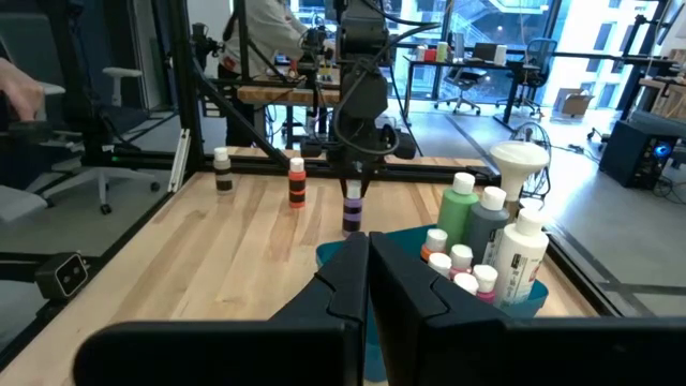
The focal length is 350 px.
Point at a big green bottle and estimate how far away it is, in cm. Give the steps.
Pixel: (461, 197)
Edges: (441, 205), (468, 216)
Size in the image = √((468 - 441)² + (216 - 205)²) = 29 px
Physical size ≈ 3.9 cm
Distance from the camera = focal length × physical size / size in the image = 350 × 3.9 / 29 = 47.1 cm
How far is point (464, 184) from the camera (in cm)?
47.6
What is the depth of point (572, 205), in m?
2.47
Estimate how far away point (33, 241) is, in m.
1.78
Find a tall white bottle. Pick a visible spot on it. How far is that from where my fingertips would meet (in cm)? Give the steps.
Where the fingertips would meet: at (374, 251), depth ≈ 10.9 cm
Tall white bottle: at (520, 253), depth ≈ 39.4 cm
Ahead = object depth - fingertip depth = 39.4 - 10.9 = 28.5 cm
Right of the fingertips ≈ 19.3 cm
Down from the fingertips ≈ 5.2 cm
Distance = √(ahead² + right² + down²) = √(28.5² + 19.3² + 5.2²) = 34.8 cm
